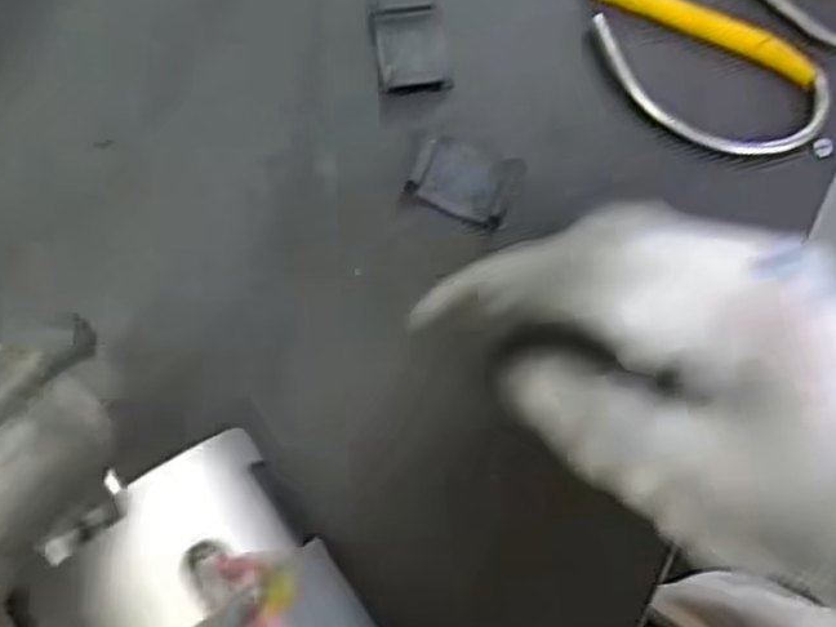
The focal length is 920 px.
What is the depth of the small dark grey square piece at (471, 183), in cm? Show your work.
Opposite edges: (413, 164), (514, 198)
Physical size: about 3.7 cm
Apparent size = sqrt((514 - 413)^2 + (198 - 164)^2) = 107 px
Depth = focal length * physical size / apparent size = 920 * 3.7 / 107 = 31.8 cm
